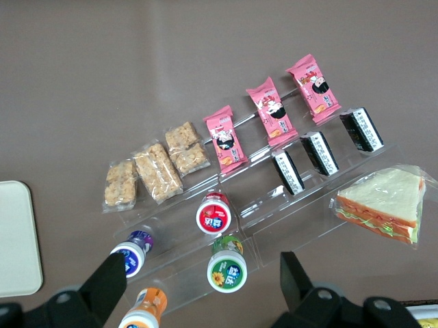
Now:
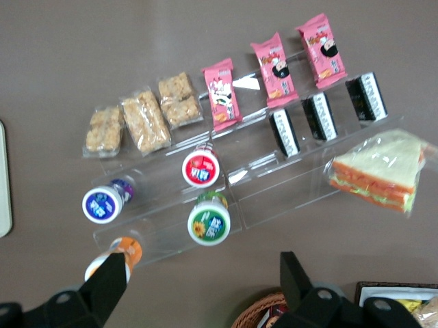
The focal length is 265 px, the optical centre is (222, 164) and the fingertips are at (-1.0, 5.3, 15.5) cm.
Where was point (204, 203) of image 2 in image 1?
[221, 254]
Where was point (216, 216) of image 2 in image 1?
[232, 265]
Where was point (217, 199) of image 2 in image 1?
[232, 245]
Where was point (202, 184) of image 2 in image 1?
[216, 231]
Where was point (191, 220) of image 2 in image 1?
[210, 270]
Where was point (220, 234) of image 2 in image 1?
[239, 280]
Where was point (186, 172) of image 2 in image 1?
[200, 222]
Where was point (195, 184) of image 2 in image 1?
[210, 232]
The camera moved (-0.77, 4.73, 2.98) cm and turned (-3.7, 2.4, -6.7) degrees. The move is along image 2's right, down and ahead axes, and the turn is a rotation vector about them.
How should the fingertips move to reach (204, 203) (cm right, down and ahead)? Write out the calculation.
In image 1: (221, 254)
Lens distortion: small
With the camera's turn undone = (221, 254) rotated by (3.7, -2.4, 6.7) degrees = (201, 234)
Parallax in y = 234 - 203 = 31 px
Pixels from centre = 234 - 164 = 70 px
Depth = (focal length * move down - pixels from centre * move ahead) / parallax = (265 * 4.73 - 70 * 2.98) / 31 = (1253.45 - 208.6) / 31 = 1044.85 / 31 = 33.7 cm
Right of the camera = (x - centre x) * depth / focal length = (204 - 222) * 33.7 / 265 = -2.3 cm
Down from the camera = (y - centre y) * depth / focal length = (203 - 164) * 33.7 / 265 = 5.0 cm
From the fingertips = (right, down, depth) - fingertips = (-2.3, 5.0, 33.7) - (-1.0, 5.3, 15.5) = (-1.3, -0.3, 18.2) cm
Is that point where the fingertips would close? no
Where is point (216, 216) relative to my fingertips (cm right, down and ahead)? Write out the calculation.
In image 1: (232, 265)
Lens distortion: small
With the camera's turn undone = (232, 265) rotated by (3.7, -2.4, 6.7) degrees = (210, 246)
Parallax in y = 246 - 216 = 30 px
Pixels from centre = 246 - 164 = 82 px
Depth = (focal length * move down - pixels from centre * move ahead) / parallax = (265 * 4.73 - 82 * 2.98) / 30 = (1253.45 - 244.36) / 30 = 1009.09 / 30 = 33.6 cm
Right of the camera = (x - centre x) * depth / focal length = (216 - 222) * 33.6 / 265 = -0.8 cm
Down from the camera = (y - centre y) * depth / focal length = (216 - 164) * 33.6 / 265 = 6.6 cm
From the fingertips = (right, down, depth) - fingertips = (-0.8, 6.6, 33.6) - (-1.0, 5.3, 15.5) = (0.2, 1.3, 18.1) cm
Is that point where the fingertips would close? no
